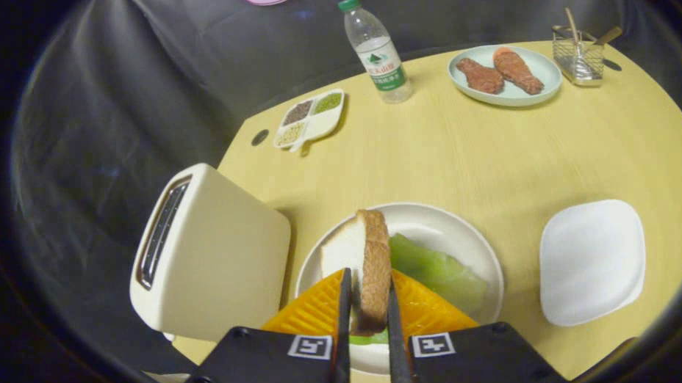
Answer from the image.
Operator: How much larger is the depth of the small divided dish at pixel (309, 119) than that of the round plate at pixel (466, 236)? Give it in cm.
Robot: Approx. 27.0 centimeters
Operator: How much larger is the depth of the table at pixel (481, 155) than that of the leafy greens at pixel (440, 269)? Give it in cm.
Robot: Approx. 7.5 centimeters
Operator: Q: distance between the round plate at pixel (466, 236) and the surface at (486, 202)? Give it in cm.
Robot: Approx. 5.7 centimeters
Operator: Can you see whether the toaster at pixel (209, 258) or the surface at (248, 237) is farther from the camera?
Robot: The surface at (248, 237)
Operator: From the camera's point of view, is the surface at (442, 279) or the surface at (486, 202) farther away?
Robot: The surface at (486, 202)
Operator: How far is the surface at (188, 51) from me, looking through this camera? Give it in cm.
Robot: Approx. 51.3 centimeters
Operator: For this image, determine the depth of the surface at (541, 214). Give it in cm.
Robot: Approx. 18.0 centimeters
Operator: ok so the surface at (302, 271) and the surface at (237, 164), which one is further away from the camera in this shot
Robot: The surface at (237, 164)
